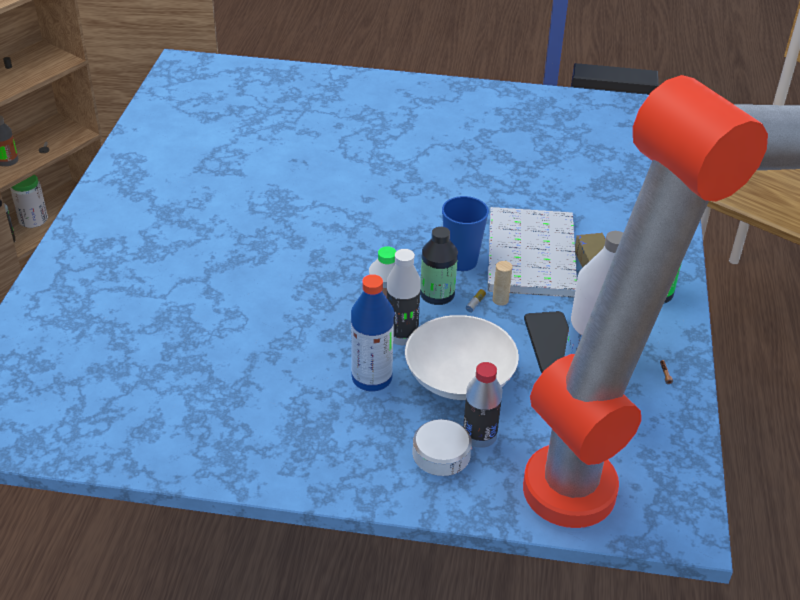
measured depth of the cylinder at pixel x=502, y=283:
1.84 metres
the can at pixel x=442, y=447 grip opening:
0.08 metres
nearer to lens (the cup / the can at pixel x=442, y=447):
The can
the bottle at pixel x=372, y=337 width:
0.06 metres
